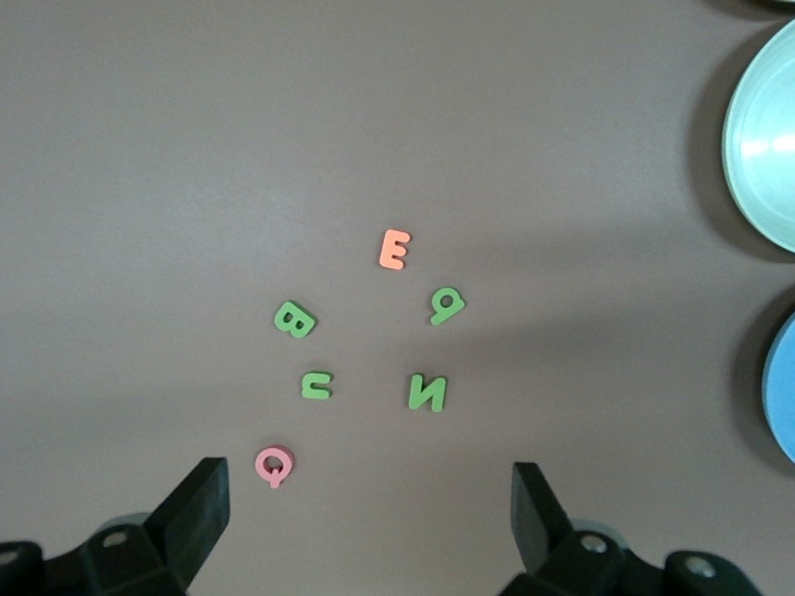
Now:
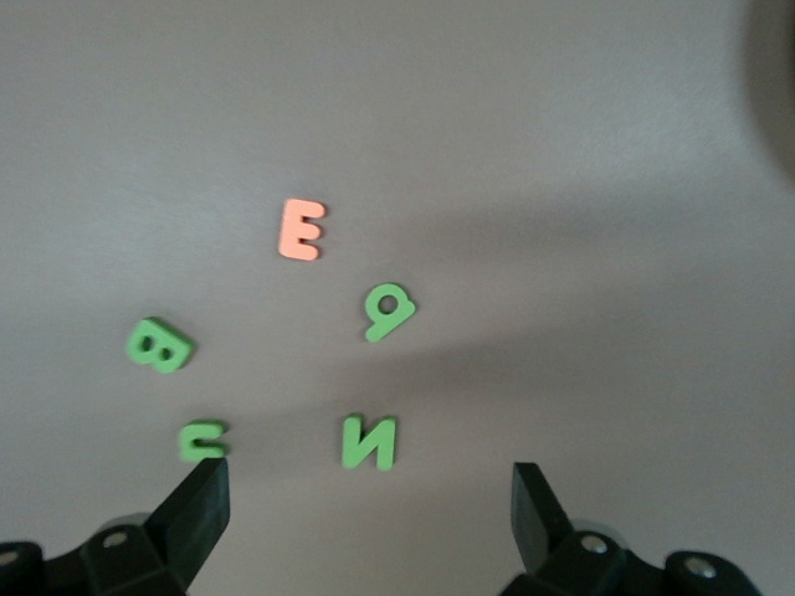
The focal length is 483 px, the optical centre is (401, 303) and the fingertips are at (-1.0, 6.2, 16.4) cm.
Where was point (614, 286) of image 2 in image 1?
[598, 298]
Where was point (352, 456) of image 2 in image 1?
[415, 401]
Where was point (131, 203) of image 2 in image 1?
[284, 226]
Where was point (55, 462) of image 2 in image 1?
[218, 393]
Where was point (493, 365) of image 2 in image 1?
[514, 347]
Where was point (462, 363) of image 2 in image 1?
[493, 343]
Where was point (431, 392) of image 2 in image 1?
[471, 362]
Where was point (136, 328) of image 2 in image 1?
[280, 307]
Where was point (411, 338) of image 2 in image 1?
[460, 324]
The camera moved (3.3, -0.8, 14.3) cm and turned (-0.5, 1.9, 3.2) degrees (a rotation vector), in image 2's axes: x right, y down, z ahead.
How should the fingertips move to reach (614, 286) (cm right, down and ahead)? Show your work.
Match in image 1: (598, 298)
Lens distortion: small
Without the rotation = (598, 298) rotated by (0.5, -1.9, -3.2) degrees = (579, 283)
Parallax in x = 579 - 614 = -35 px
Pixels from centre = 579 - 401 = 178 px
Depth = (focal length * move right - pixels from centre * move ahead) / parallax = (483 * 3.3 - 178 * 14.3) / (-35) = (1593.9 - 2545.4) / (-35) = -951.5 / (-35) = 27.2 cm
Right of the camera = (x - centre x) * depth / focal length = (614 - 401) * 27.2 / 483 = 12.0 cm
Down from the camera = (y - centre y) * depth / focal length = (286 - 303) * 27.2 / 483 = -1.0 cm
Offset = (right, down, depth) - fingertips = (12.0, -1.0, 27.2) - (-1.0, 6.2, 16.4) = (13.0, -7.2, 10.8) cm
Between the fingers? no
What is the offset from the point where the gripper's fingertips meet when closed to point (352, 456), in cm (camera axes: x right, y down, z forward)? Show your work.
Match in image 1: (415, 401)
Lens distortion: small
Without the rotation = (415, 401) rotated by (0.5, -1.9, -3.2) degrees = (404, 396)
Parallax in y = 396 - 456 = -60 px
Pixels from centre = 396 - 303 = 93 px
Depth = (focal length * move down - pixels from centre * move ahead) / parallax = (483 * (-0.8) - 93 * 14.3) / (-60) = (-386.4 - 1329.9) / (-60) = -1716.3 / (-60) = 28.6 cm
Right of the camera = (x - centre x) * depth / focal length = (352 - 401) * 28.6 / 483 = -2.9 cm
Down from the camera = (y - centre y) * depth / focal length = (456 - 303) * 28.6 / 483 = 9.1 cm
Offset = (right, down, depth) - fingertips = (-2.9, 9.1, 28.6) - (-1.0, 6.2, 16.4) = (-1.9, 2.9, 12.2) cm
Between the fingers? no
